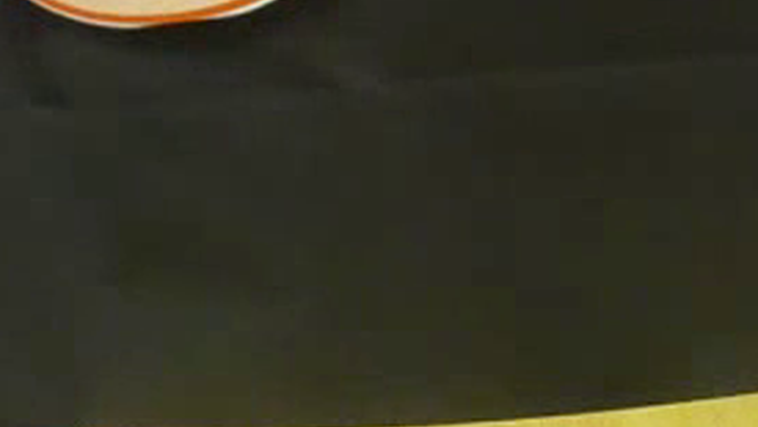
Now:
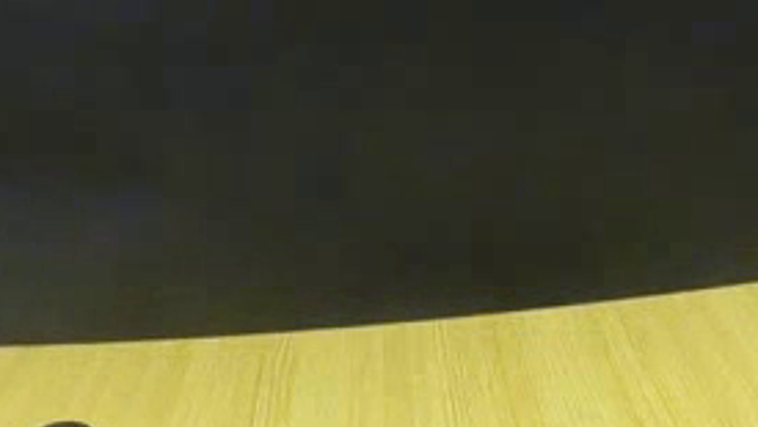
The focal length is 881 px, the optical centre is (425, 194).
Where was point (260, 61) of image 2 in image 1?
[373, 178]
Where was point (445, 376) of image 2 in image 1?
out of view
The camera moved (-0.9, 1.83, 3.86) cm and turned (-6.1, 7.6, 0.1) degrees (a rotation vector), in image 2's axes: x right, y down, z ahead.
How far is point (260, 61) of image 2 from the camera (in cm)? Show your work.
In image 1: (373, 178)
Lens distortion: too large to triangulate
Depth by eye ≈ 50.5 cm
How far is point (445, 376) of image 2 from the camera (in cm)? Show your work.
In image 1: out of view, so can't triangulate
Depth by eye ≈ 59.1 cm
